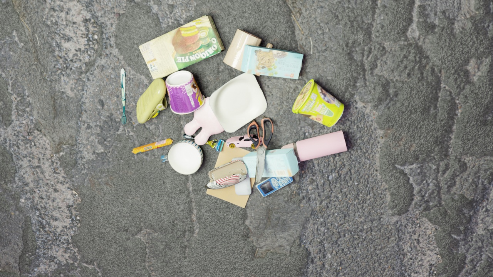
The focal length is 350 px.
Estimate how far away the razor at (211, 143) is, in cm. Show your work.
Edge pixels: (183, 136), (224, 142)
Physical size across the view ≈ 14.0 cm
Size in the image = √((224 - 183)² + (142 - 136)²) = 41 px
Distance from the camera = focal length × physical size / size in the image = 350 × 14.0 / 41 = 119.5 cm
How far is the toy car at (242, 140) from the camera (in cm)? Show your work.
Edge pixels: (225, 140), (258, 142)
Physical size across the view ≈ 10.6 cm
Size in the image = √((258 - 225)² + (142 - 140)²) = 33 px
Distance from the camera = focal length × physical size / size in the image = 350 × 10.6 / 33 = 112.4 cm
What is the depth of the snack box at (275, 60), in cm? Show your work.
Edge pixels: (242, 57), (301, 66)
Physical size across the view ≈ 17.2 cm
Size in the image = √((301 - 242)² + (66 - 57)²) = 60 px
Distance from the camera = focal length × physical size / size in the image = 350 × 17.2 / 60 = 100.3 cm
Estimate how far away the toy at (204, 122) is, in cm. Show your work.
Edge pixels: (210, 96), (199, 145)
Physical size across the view ≈ 16.1 cm
Size in the image = √((210 - 199)² + (145 - 96)²) = 50 px
Distance from the camera = focal length × physical size / size in the image = 350 × 16.1 / 50 = 112.7 cm
